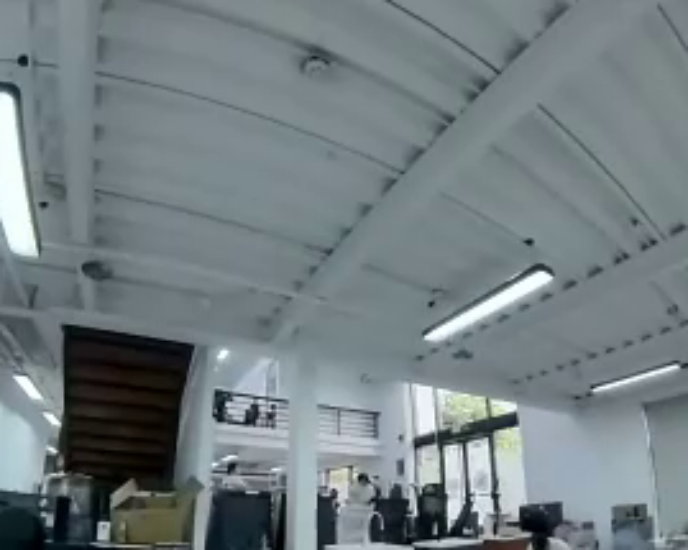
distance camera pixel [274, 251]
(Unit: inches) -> approx. 108.6 in
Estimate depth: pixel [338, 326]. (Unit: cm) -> approx. 372.9 cm
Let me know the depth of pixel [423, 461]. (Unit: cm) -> approx. 487.0 cm
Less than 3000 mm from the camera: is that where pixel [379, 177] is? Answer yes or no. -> yes
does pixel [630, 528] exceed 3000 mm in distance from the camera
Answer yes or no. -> yes
